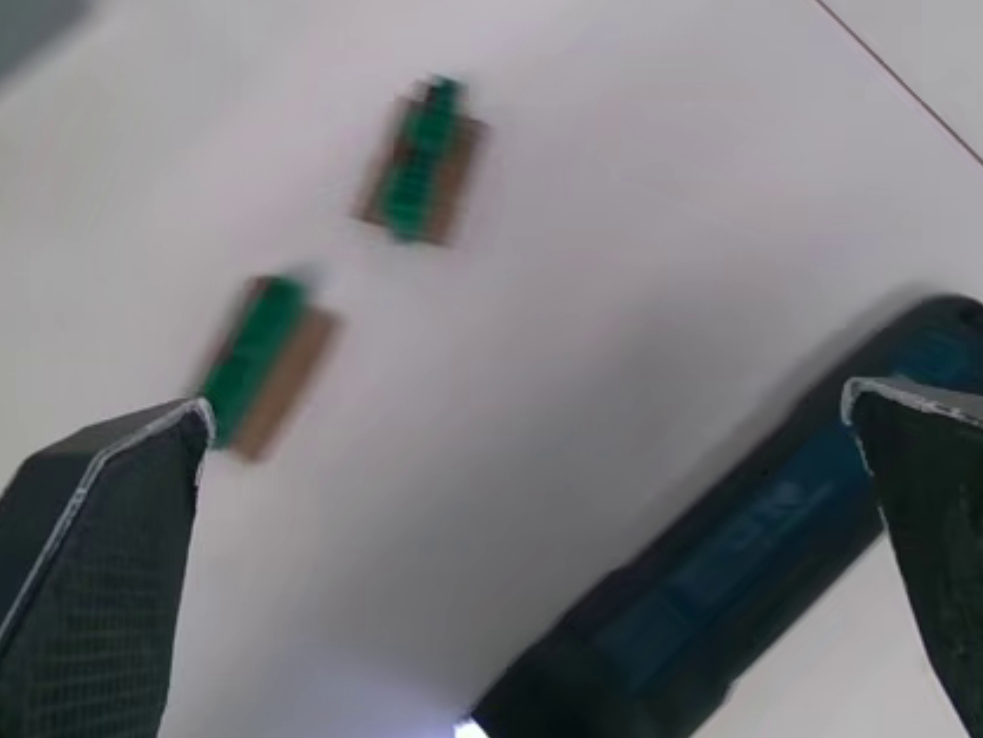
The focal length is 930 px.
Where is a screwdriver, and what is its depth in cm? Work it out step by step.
Location: (649, 649)
Opposite edges: (615, 570), (730, 685)
Apparent span = √((730 − 615)² + (685 − 570)²) = 163 px
Real span ≈ 3.5 cm
Distance from the camera = focal length × real span / apparent span = 930 × 3.5 / 163 = 20.0 cm
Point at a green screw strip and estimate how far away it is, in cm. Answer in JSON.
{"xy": [276, 312], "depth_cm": 22.9}
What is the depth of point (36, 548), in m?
0.066
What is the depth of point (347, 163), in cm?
25.3
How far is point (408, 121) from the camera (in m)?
0.247
